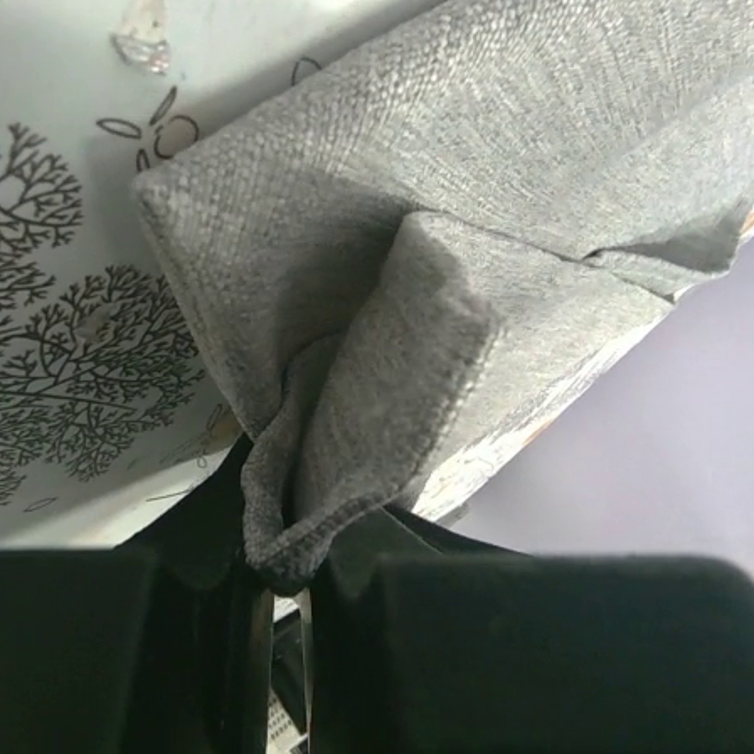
how far forward must the claw go to be level with the cloth at (601, 63)
Answer:
Projected onto the approach axis, the distance from the fingertips to the cloth at (601, 63) comes to 0.019 m.
How far is the cloth at (601, 63) laterally from where the fingertips are?
Answer:
Laterally, the cloth at (601, 63) lies away from the gripper tips by 0.049 m to the right.
